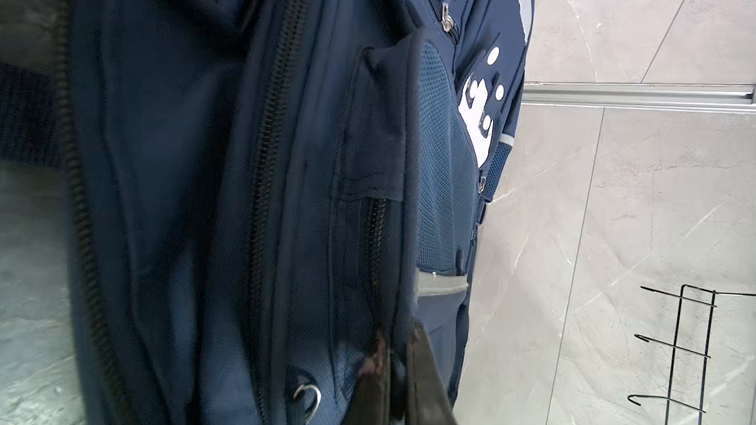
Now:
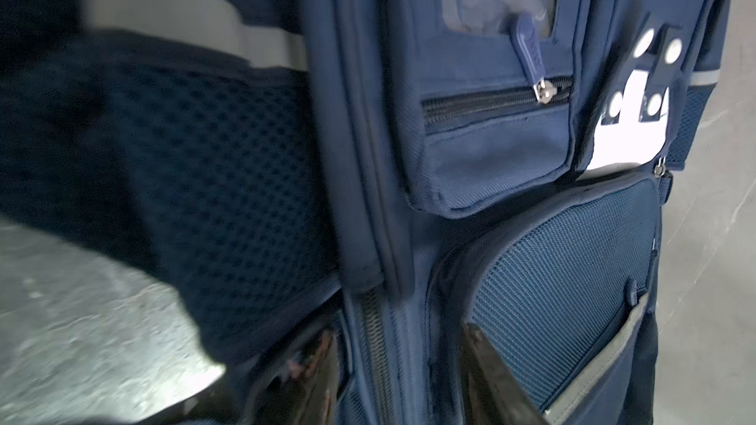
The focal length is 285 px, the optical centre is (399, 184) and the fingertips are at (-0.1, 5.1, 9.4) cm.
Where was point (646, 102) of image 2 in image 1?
[483, 115]
